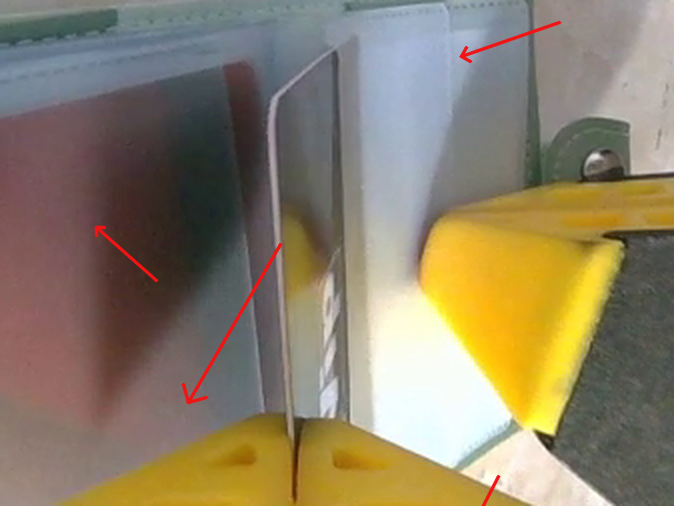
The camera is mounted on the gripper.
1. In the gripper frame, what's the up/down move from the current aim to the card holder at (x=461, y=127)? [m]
up 0.011 m
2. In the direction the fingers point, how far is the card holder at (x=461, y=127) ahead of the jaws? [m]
0.076 m
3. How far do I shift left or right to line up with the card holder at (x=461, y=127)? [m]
right 0.033 m
